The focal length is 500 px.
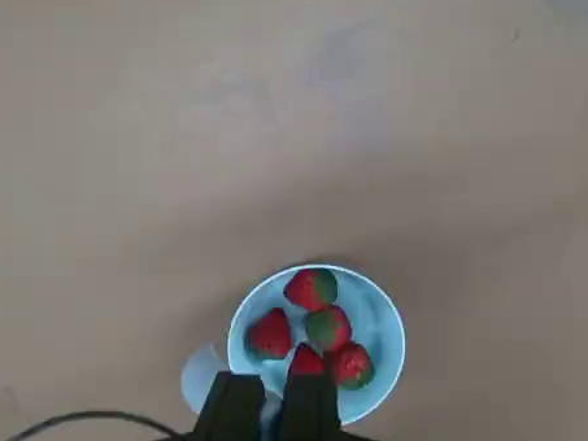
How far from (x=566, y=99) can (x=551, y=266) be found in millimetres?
124

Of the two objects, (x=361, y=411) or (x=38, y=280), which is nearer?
(x=361, y=411)

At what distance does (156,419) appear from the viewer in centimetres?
39.0

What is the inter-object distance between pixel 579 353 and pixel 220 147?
32.2 centimetres

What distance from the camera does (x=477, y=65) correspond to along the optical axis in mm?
353

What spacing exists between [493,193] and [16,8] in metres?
0.355

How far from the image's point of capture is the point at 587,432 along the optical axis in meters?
0.398

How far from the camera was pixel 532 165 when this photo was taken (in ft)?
1.194

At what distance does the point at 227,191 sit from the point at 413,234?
140 millimetres

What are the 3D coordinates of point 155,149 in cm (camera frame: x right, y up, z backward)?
(-9.8, 5.0, -35.9)

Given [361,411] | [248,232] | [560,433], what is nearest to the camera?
[361,411]

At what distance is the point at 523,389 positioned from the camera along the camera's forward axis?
0.391m

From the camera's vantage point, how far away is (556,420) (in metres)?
0.396

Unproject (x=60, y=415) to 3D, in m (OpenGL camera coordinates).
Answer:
(-0.182, -0.153, -0.389)

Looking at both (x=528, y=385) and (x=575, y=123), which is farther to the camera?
(x=528, y=385)

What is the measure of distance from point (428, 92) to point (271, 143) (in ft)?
0.382

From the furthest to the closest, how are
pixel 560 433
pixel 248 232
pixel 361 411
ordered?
pixel 560 433 > pixel 248 232 > pixel 361 411

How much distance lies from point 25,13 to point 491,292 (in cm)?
38.5

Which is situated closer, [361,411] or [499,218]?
[361,411]

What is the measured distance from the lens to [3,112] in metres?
0.354

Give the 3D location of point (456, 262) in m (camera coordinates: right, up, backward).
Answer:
(0.122, -0.032, -0.374)

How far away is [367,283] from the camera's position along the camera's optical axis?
32.8 cm

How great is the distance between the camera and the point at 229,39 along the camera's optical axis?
1.144ft
